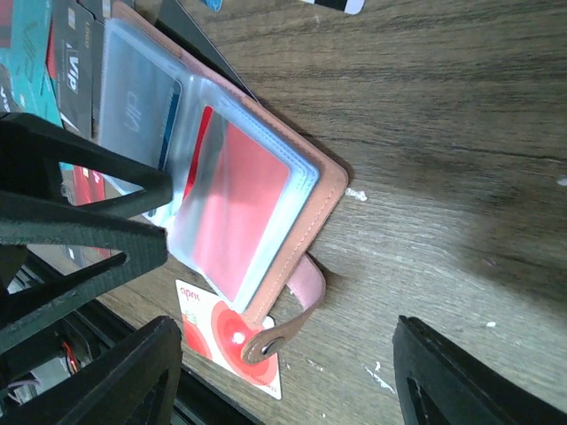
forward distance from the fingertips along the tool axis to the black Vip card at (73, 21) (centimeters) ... 18
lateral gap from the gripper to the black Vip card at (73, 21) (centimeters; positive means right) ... -14
